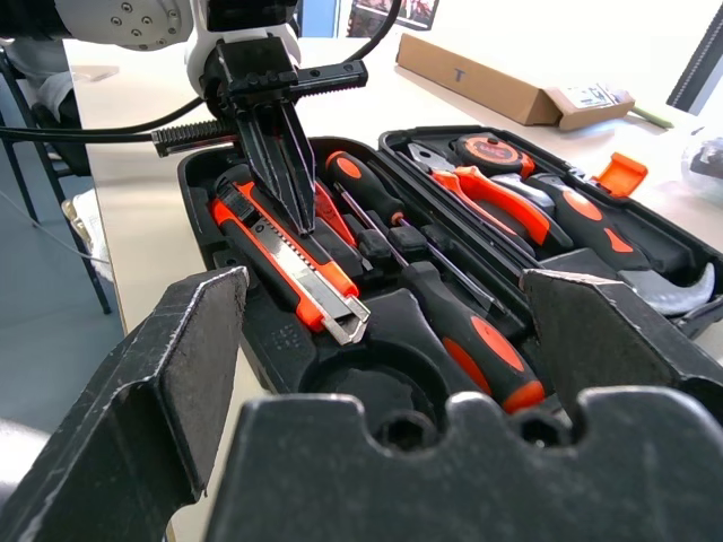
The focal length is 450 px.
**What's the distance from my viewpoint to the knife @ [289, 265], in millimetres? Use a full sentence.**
The knife @ [289, 265] sits 211mm from the camera.

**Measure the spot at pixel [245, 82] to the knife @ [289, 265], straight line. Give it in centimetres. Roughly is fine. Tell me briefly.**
Straight-line distance, the spot at pixel [245, 82] to the knife @ [289, 265]: 10cm.

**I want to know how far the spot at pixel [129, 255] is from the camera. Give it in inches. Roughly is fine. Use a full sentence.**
The depth of the spot at pixel [129, 255] is 9in.

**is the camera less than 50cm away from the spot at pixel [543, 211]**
yes

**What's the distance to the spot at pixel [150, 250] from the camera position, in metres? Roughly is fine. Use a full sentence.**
The camera is separated from the spot at pixel [150, 250] by 0.24m.

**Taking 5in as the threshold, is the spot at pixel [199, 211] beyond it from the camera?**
yes

